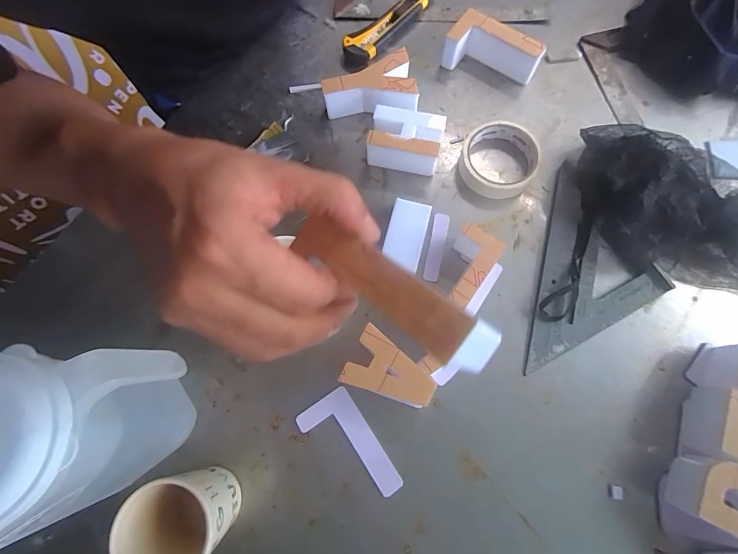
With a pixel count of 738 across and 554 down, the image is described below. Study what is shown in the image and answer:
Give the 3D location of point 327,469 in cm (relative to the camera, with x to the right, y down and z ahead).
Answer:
(-4.0, 18.8, 35.0)

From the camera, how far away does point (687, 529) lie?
1.087ft

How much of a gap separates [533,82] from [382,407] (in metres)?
0.45

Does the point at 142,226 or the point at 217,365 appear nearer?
the point at 142,226

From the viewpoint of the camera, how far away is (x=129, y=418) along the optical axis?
25.8cm

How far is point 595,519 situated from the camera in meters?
0.33

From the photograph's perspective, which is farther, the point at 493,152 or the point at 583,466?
the point at 493,152

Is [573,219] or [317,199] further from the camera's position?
[573,219]

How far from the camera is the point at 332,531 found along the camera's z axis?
1.101ft

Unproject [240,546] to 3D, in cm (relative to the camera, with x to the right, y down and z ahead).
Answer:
(-12.0, 25.1, 33.4)

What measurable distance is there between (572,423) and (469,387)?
10.3 centimetres

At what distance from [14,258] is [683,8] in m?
1.37

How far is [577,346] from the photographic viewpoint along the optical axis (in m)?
0.37

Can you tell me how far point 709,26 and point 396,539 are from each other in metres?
0.66

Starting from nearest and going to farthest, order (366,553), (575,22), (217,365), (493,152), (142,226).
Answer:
(142,226), (366,553), (217,365), (493,152), (575,22)

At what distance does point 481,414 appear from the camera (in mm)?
363

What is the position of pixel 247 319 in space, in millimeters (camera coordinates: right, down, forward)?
(-52, 18, 153)

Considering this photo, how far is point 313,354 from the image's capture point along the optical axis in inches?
14.89

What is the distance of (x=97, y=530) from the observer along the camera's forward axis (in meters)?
0.34

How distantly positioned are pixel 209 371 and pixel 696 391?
49.4 centimetres

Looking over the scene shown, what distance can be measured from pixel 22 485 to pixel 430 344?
0.23 metres

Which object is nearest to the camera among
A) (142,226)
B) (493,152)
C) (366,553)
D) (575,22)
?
(142,226)

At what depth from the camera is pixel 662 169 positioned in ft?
1.17
